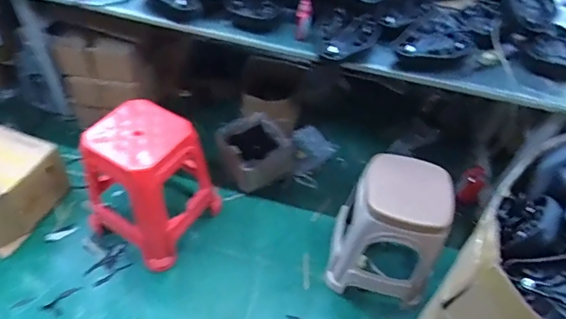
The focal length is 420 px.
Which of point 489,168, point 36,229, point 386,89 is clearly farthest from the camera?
point 386,89

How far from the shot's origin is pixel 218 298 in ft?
5.181

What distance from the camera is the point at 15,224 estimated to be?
1.633m

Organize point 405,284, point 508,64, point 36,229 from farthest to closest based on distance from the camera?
point 36,229 > point 405,284 > point 508,64

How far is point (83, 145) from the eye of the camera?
1.402 meters

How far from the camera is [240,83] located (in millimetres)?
2372

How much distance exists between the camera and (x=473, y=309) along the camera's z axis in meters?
0.917

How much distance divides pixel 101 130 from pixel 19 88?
3.780 ft

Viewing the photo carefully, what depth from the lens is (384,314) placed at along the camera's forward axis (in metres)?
1.542

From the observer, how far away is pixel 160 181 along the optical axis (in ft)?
4.769

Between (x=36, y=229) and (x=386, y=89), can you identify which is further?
(x=386, y=89)

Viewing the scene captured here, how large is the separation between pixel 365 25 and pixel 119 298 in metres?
1.318

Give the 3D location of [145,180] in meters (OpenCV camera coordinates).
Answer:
(-0.463, 0.072, 1.409)

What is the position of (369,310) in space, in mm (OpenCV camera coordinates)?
(322, 562, 1566)

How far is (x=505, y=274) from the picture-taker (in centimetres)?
83.1

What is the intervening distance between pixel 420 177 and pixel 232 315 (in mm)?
835

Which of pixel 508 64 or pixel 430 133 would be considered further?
pixel 430 133

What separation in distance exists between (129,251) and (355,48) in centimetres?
117.1

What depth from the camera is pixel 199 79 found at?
7.875 feet

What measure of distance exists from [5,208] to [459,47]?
1708 mm

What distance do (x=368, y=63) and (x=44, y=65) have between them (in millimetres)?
1452

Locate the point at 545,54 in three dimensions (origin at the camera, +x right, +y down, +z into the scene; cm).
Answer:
(86.0, -34.4, 137.7)

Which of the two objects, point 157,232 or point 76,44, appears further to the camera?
point 76,44
